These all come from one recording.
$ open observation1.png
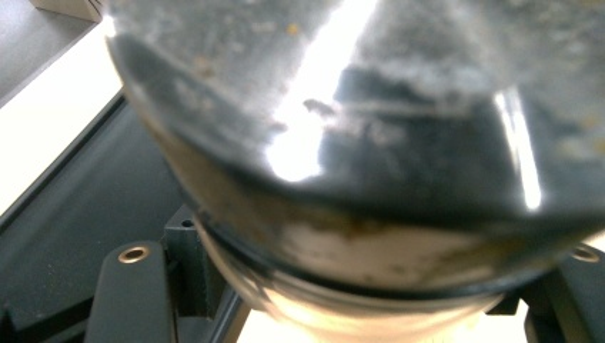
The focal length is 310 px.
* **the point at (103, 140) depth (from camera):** 26.5 cm
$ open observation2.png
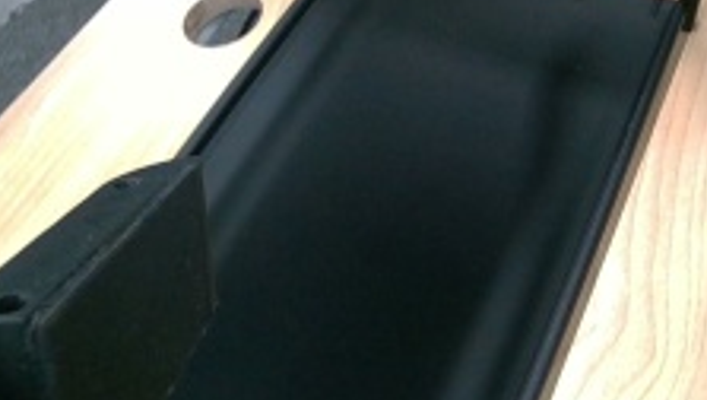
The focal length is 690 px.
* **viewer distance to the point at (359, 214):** 29.1 cm
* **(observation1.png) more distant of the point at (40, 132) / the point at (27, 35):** the point at (27, 35)
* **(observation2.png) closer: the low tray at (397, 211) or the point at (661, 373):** the point at (661, 373)
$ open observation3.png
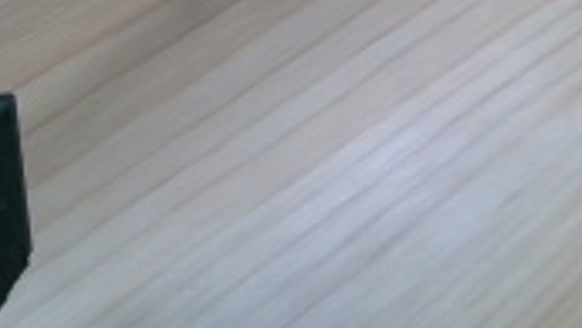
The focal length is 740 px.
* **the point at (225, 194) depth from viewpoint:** 8.7 cm
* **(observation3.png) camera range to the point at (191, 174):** 8.8 cm
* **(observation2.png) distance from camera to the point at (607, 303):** 26.0 cm
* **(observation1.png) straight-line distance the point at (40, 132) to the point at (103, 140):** 5.4 cm
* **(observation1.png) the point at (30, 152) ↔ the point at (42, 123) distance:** 3.0 cm
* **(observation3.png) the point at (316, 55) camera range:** 9.5 cm
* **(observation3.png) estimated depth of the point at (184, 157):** 8.8 cm
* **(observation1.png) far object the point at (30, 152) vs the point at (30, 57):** the point at (30, 57)
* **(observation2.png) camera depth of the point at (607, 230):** 27.3 cm
